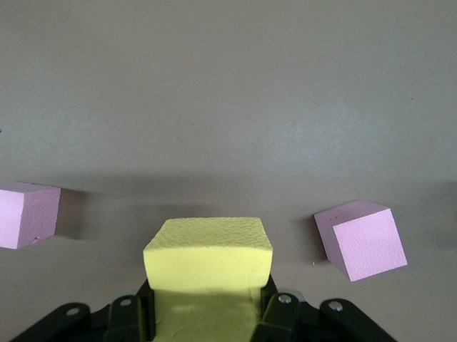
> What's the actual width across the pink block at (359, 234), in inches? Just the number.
3.1
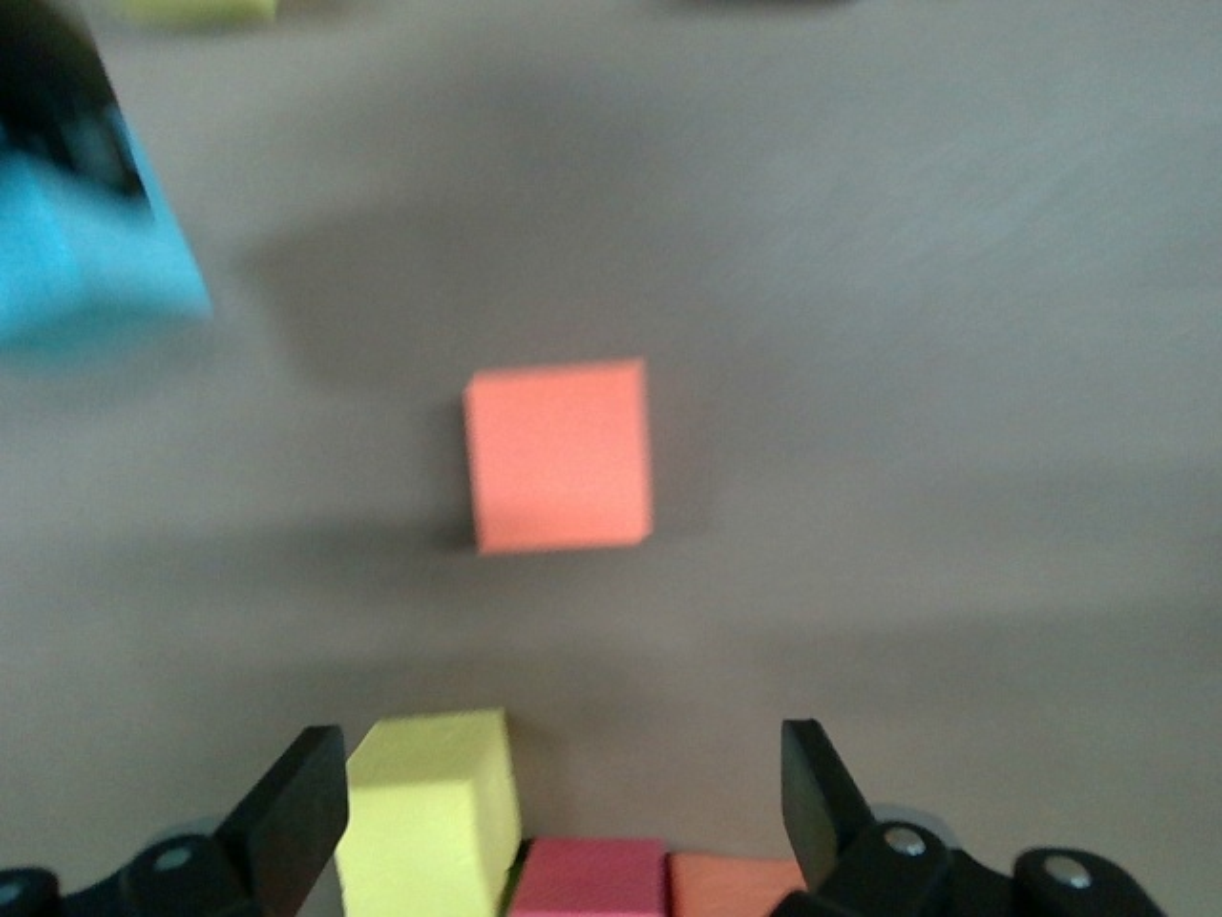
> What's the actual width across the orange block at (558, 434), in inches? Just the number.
2.5
